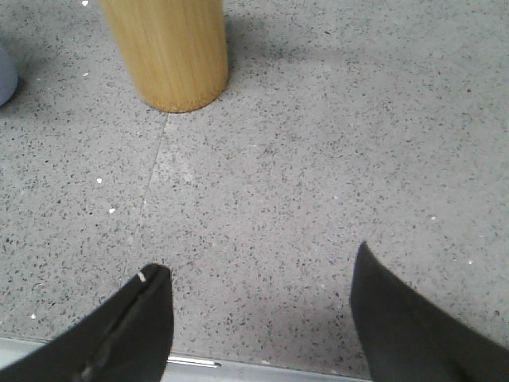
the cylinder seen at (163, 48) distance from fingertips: 7.7 inches
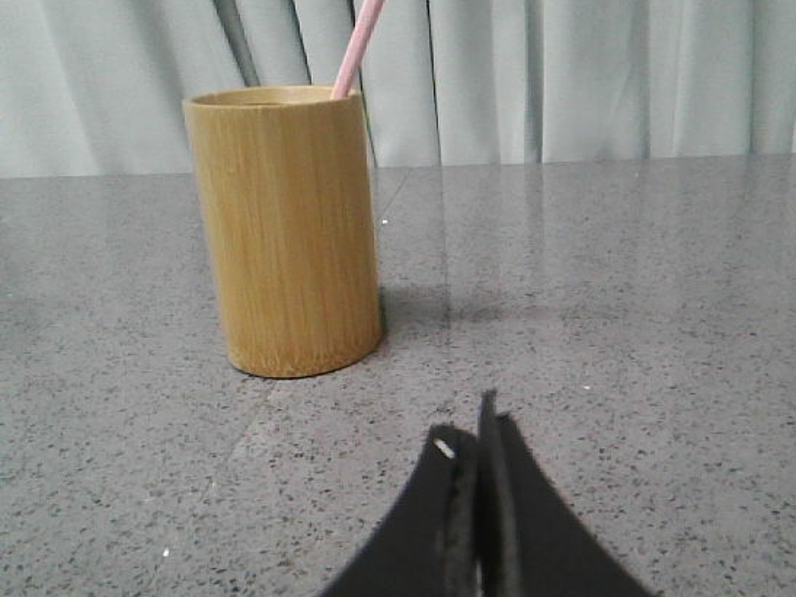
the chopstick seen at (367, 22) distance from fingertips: 9.6 inches
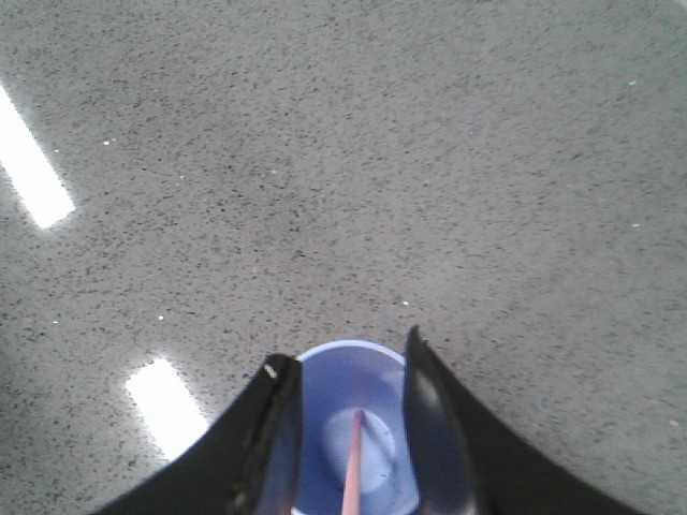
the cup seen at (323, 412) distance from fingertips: 7.9 inches
